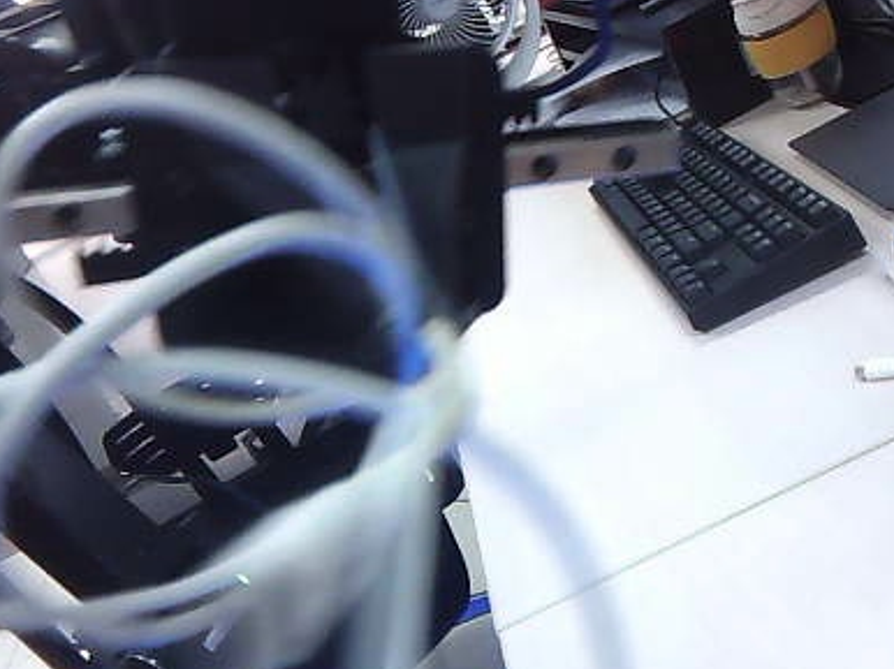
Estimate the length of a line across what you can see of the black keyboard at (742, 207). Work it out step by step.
Physical size ≈ 13.2 cm
Endpoints: (652, 266), (793, 176)
Size in the image = √((793 − 652)² + (266 − 176)²) = 167 px
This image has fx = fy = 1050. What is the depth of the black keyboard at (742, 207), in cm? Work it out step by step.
Depth = focal length × physical size ÷ size in the image = 1050 × 13.2 ÷ 167 = 83.0 cm
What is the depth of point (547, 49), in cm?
152.3
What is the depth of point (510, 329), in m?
0.933
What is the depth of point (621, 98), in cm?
135.9
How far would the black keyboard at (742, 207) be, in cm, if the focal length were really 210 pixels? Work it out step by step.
Depth = focal length × physical size ÷ size in the image = 210 × 13.2 ÷ 167 = 16.6 cm
